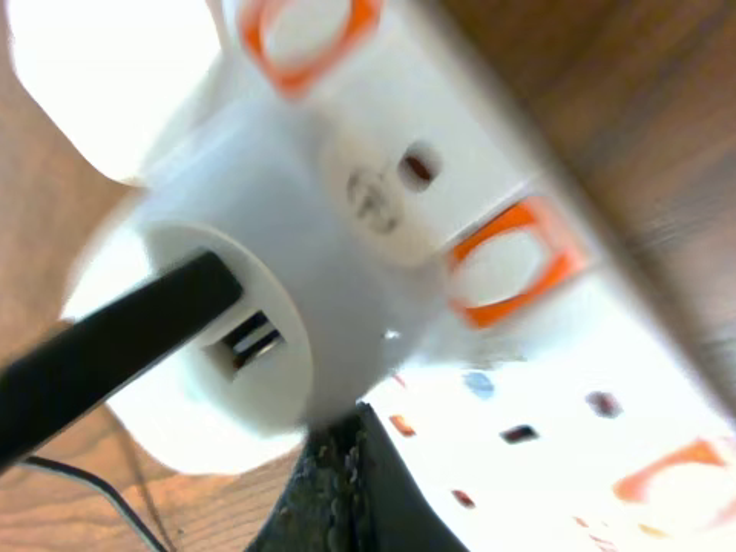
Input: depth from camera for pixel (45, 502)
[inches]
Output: Its depth is about 10.7 inches.
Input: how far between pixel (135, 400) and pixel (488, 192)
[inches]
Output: Roughly 2.9 inches in a straight line.
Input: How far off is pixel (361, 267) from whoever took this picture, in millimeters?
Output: 65 millimeters, roughly.
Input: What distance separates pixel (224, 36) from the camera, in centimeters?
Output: Its depth is about 8.5 centimeters.
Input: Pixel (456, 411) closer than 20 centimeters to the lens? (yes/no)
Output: Yes.
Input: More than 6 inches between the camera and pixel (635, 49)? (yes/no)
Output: No.
